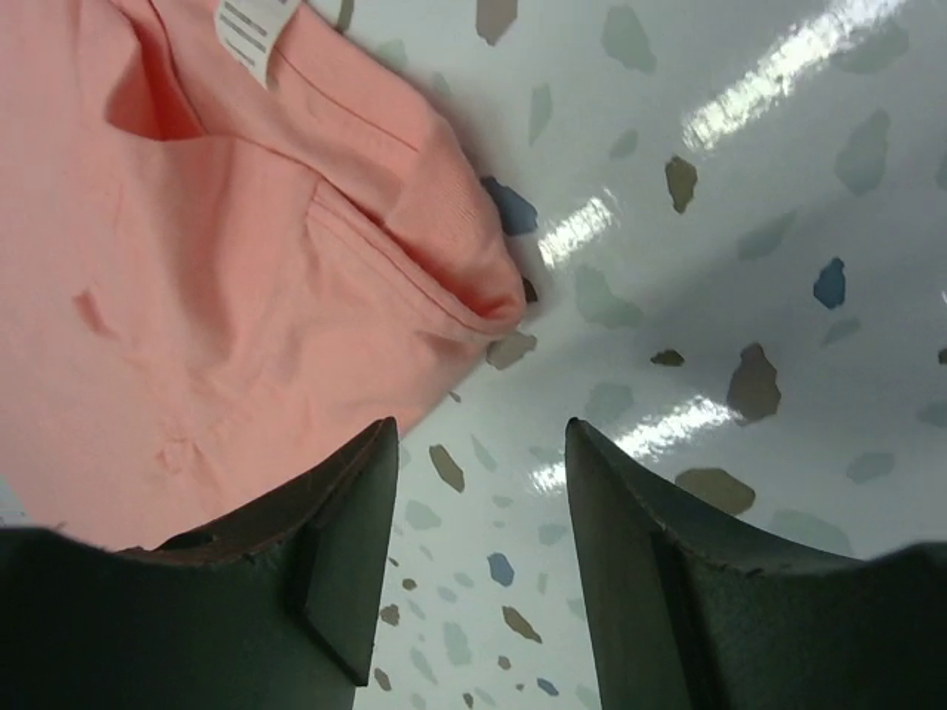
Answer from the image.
The white label lies ahead of the gripper tips, along the gripper axis, by 0.128 metres.
Projected onto the approach axis, the distance from the fingertips to the pink cloth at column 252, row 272 comes to 0.098 metres.
To grasp the pink cloth, the jaws have to slide left.
The lateral correction needed for the white label is to the left.
